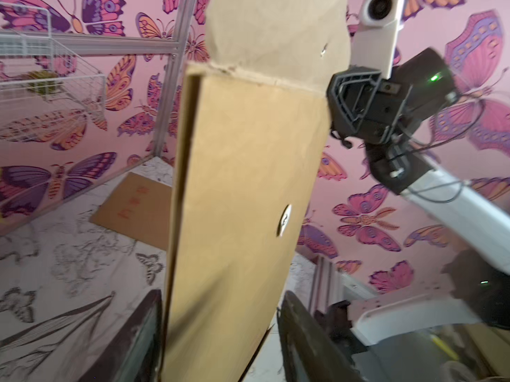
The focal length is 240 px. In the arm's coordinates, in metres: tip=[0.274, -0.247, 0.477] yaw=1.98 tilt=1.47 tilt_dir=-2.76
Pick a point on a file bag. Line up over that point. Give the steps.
File bag: at (243, 182)
Going straight down, the gripper lands at: (213, 321)
Gap right in the picture ~ -0.006 m (measured parallel to the ground, though from here the point appears right of the landing spot)
Gap up in the picture ~ 0.018 m
Picture right, in the arm's axes = (cos(yaw), sin(yaw)) = (cos(1.98), sin(1.98)) = (-0.398, 0.917)
Picture up, in the arm's axes = (-sin(yaw), cos(yaw)) = (-0.917, -0.398)
Move = gap right * picture right + gap up * picture up = -0.006 * (-0.398, 0.917) + 0.018 * (-0.917, -0.398) = (-0.014, -0.013) m
New position = tip + move = (0.274, -0.247) + (-0.014, -0.013) = (0.260, -0.260) m
Distance to move = sqrt((-0.014)**2 + (-0.013)**2) = 0.019 m
Already lined up (within 0.02 m)? 0.019 < 0.02, so yes
